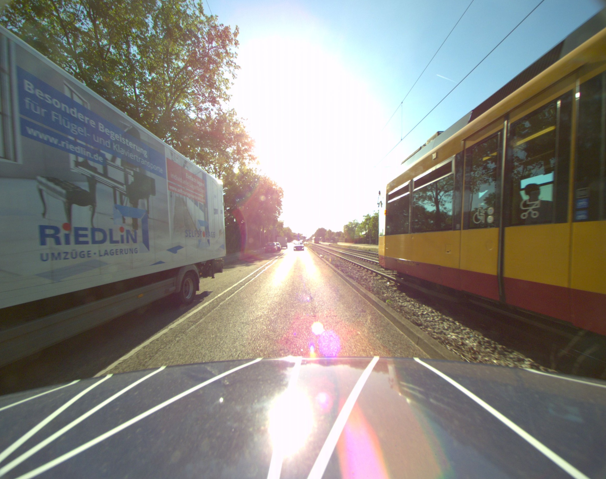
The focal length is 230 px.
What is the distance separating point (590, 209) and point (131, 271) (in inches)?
227

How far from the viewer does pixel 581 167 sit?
2.17 metres

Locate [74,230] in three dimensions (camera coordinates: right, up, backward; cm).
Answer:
(-288, 11, -281)

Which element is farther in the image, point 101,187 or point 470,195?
point 470,195

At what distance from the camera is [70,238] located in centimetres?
275

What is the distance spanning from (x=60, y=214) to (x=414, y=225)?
6.11 metres

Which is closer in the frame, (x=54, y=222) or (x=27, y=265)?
(x=27, y=265)

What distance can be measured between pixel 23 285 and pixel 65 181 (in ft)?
4.16

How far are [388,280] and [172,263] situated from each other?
694 centimetres

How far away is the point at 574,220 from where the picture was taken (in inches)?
88.6

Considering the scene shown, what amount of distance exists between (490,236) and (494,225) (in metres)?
0.50

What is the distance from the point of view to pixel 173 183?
5182 millimetres

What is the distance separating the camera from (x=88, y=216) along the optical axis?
3035 millimetres

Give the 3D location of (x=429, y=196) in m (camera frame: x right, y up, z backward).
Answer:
(4.17, 1.41, -7.58)

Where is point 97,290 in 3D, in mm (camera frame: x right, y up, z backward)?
(-2846, -708, -3076)

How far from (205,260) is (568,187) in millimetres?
7135

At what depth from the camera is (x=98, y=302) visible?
3980 mm

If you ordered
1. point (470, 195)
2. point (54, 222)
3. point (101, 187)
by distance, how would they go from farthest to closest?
1. point (470, 195)
2. point (101, 187)
3. point (54, 222)

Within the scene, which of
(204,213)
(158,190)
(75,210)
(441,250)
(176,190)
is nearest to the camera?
(75,210)

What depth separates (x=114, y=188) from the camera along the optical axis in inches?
136

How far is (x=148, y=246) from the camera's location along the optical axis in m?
4.18

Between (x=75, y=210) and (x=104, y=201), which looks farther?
(x=104, y=201)

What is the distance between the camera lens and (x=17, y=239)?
2.24 m
